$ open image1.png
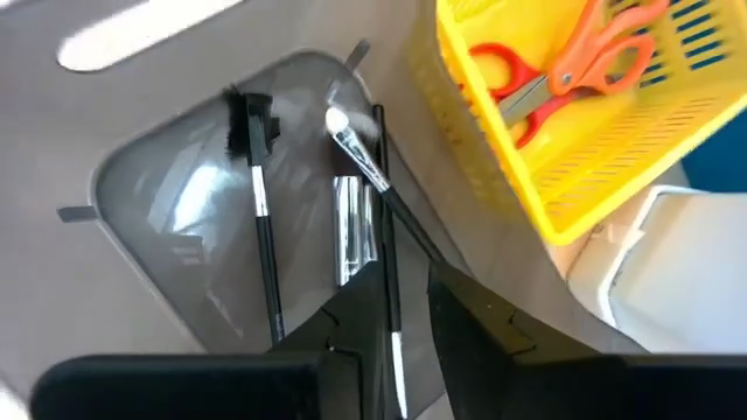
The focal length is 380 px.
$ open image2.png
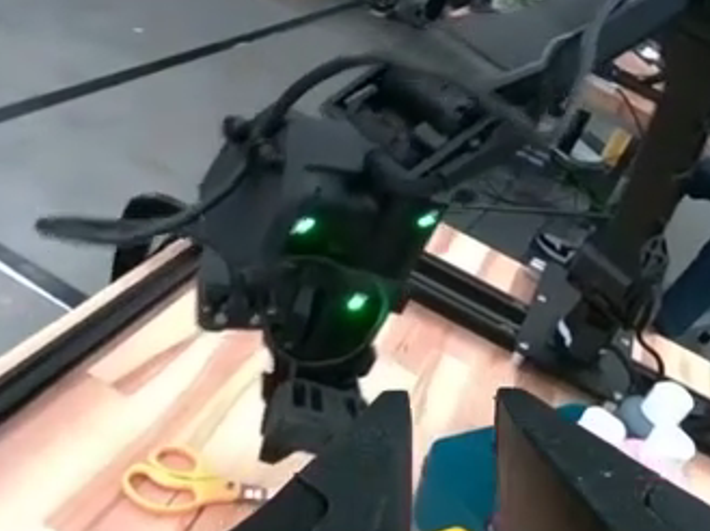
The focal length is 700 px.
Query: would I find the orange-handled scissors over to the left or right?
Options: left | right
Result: left
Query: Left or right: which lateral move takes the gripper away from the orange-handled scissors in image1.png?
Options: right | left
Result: left
